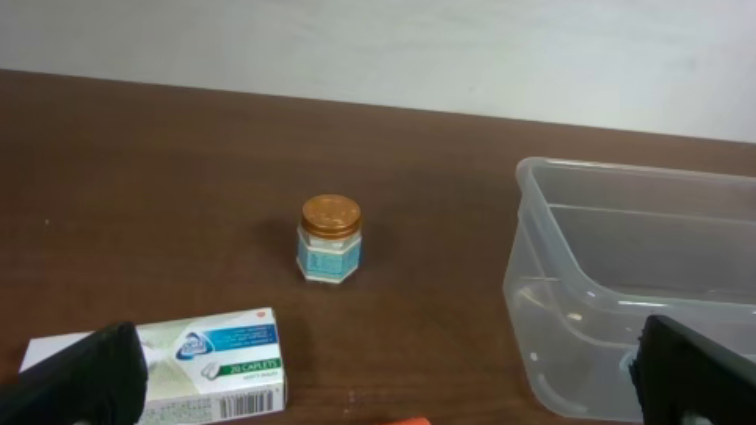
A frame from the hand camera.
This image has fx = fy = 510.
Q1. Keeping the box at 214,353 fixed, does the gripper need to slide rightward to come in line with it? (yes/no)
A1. no

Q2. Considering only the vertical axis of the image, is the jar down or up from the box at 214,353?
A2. up

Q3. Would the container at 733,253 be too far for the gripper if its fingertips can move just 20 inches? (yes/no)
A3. no

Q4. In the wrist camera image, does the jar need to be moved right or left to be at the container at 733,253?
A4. right

